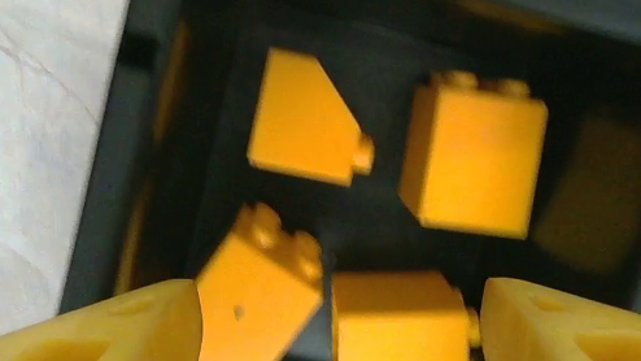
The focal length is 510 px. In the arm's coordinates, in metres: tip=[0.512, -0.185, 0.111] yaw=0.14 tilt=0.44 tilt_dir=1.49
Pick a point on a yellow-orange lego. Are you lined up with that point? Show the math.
Yellow-orange lego: at (258, 285)
Going straight down, the gripper lands at: (314, 211)
Error right in the picture ≈ -0.017 m
Error up in the picture ≈ -0.014 m
Picture right, in the arm's axes = (cos(yaw), sin(yaw)) = (cos(0.14), sin(0.14)) = (0.990, 0.140)
Picture up, in the arm's axes = (-sin(yaw), cos(yaw)) = (-0.140, 0.990)
Move = error right × picture right + error up × picture up = -0.017 × (0.990, 0.140) + (-0.014) × (-0.140, 0.990) = (-0.015, -0.016) m
Goal = tip + move = (0.512, -0.185) + (-0.015, -0.016) = (0.497, -0.201) m
Distance to move = √((-0.015)² + (-0.016)²) = 0.022 m
Lined up (within 0.02 m)? 0.022 ≥ 0.02, so no
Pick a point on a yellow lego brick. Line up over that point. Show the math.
Yellow lego brick: at (308, 135)
Going straight down, the gripper lands at: (314, 211)
Error right in the picture ≈ -0.003 m
Error up in the picture ≈ 0.028 m
Picture right, in the arm's axes = (cos(yaw), sin(yaw)) = (cos(0.14), sin(0.14)) = (0.990, 0.140)
Picture up, in the arm's axes = (-sin(yaw), cos(yaw)) = (-0.140, 0.990)
Move = error right × picture right + error up × picture up = -0.003 × (0.990, 0.140) + 0.028 × (-0.140, 0.990) = (-0.007, 0.027) m
Goal = tip + move = (0.512, -0.185) + (-0.007, 0.027) = (0.505, -0.158) m
Distance to move = √((-0.007)² + 0.027²) = 0.028 m
Already lined up (within 0.02 m)? 0.028 ≥ 0.02, so no
